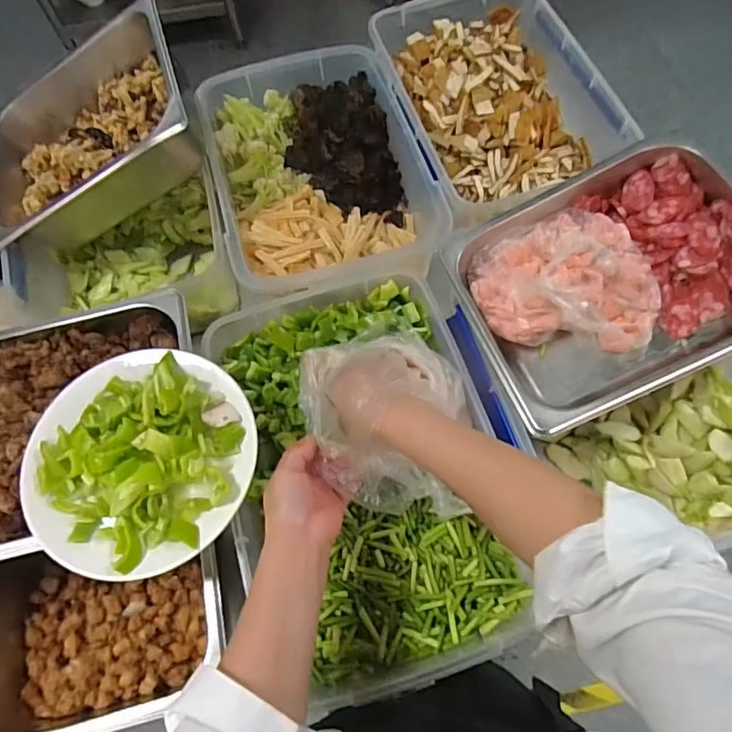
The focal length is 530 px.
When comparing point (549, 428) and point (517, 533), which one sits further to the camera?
point (549, 428)

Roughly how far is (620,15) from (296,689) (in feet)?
8.490

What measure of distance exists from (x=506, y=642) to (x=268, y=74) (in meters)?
0.809

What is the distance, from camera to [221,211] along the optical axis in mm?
687

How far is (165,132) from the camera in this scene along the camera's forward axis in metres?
0.625

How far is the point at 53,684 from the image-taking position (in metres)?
0.547

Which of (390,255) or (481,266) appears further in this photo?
(390,255)

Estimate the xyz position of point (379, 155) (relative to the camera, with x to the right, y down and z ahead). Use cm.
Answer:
(2.0, -31.1, 78.2)

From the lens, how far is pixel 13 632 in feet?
1.873

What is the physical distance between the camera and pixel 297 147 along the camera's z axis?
0.794 meters

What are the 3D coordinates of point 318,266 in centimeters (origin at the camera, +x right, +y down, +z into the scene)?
(-6.2, -13.0, 69.7)

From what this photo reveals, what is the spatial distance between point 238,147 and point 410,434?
54.0 centimetres

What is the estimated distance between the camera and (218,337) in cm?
70.2

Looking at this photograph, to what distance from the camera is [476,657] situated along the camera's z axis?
473 mm

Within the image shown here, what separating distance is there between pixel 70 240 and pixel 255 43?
1717 mm

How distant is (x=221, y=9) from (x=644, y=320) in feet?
6.807

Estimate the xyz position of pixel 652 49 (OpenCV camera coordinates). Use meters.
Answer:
(1.117, -1.236, 2.068)

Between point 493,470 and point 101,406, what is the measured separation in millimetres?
364

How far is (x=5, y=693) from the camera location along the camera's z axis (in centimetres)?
54.3

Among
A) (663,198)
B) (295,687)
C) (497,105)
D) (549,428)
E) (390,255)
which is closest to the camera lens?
(295,687)

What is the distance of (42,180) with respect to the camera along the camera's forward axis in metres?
0.746

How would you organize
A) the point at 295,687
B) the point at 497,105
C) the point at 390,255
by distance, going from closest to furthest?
1. the point at 295,687
2. the point at 390,255
3. the point at 497,105

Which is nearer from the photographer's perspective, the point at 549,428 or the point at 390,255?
the point at 549,428
